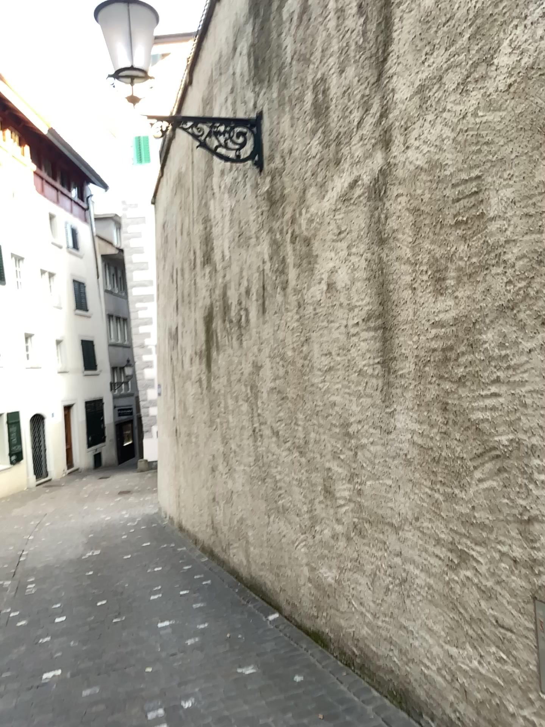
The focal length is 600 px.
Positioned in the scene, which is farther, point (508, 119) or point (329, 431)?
point (329, 431)

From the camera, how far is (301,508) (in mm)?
4004

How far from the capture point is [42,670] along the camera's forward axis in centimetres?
402

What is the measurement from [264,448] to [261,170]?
2184 mm

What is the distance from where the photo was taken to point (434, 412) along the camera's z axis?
7.77 ft

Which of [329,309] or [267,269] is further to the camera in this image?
[267,269]

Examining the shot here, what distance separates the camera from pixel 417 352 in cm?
247

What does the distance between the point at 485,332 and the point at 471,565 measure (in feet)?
2.76

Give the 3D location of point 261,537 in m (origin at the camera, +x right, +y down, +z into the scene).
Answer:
(-0.08, 1.49, 4.99)

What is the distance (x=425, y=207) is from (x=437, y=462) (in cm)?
100

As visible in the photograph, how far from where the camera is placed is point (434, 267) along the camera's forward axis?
2330 millimetres

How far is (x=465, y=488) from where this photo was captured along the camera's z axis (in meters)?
2.18

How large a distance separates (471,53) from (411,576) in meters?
2.06

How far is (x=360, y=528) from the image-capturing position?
3.10m

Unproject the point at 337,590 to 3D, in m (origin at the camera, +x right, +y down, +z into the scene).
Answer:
(0.38, 1.34, 3.44)

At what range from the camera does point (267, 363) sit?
4.70 meters

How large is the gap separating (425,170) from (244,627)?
3426 millimetres

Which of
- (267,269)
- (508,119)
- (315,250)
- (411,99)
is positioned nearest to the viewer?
(508,119)

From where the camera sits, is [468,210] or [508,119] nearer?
[508,119]

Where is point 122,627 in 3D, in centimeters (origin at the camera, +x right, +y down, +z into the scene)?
(-116, 211, 469)

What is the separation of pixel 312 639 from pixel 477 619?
6.93 feet

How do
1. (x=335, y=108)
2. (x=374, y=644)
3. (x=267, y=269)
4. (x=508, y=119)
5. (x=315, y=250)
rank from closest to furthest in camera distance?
(x=508, y=119), (x=374, y=644), (x=335, y=108), (x=315, y=250), (x=267, y=269)

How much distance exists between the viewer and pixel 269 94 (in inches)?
175
